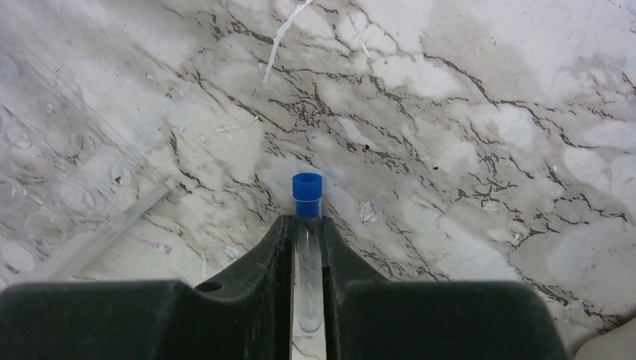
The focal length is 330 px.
depth reading for the spot at (541, 34): 121 mm.
camera depth of the spot at (375, 125): 135 mm.
the spot at (17, 166) distance from viewpoint: 145 mm.
